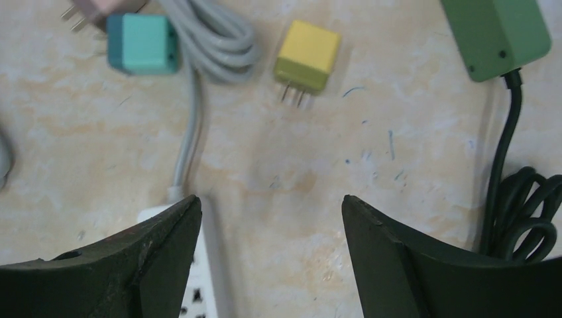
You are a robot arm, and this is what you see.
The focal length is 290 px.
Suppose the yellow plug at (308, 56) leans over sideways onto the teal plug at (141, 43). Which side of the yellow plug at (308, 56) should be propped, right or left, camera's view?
left
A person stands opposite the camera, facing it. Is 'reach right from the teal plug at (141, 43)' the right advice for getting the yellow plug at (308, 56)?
no
